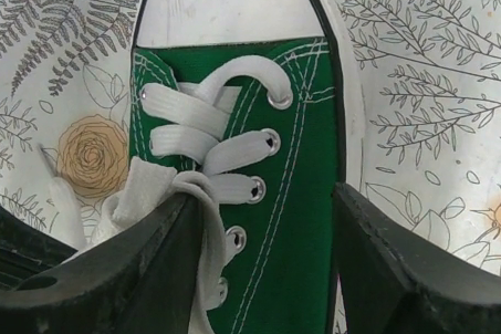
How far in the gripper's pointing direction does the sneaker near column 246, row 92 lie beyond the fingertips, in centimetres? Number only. 3.7
